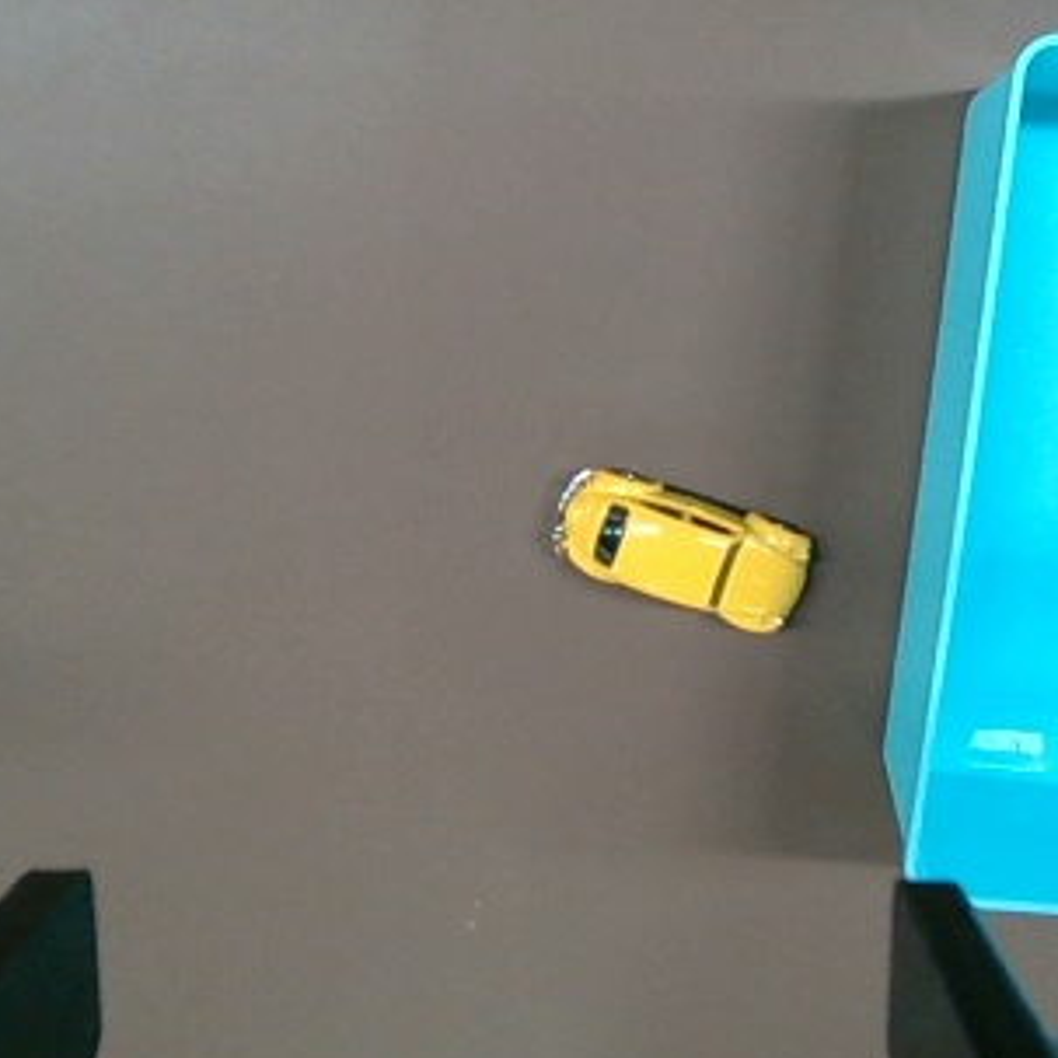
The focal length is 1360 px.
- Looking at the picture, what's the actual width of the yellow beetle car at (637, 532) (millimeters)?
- Around 45 mm.
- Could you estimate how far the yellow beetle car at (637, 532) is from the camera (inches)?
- Around 22 in.
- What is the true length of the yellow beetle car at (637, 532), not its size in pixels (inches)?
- Around 4 in.
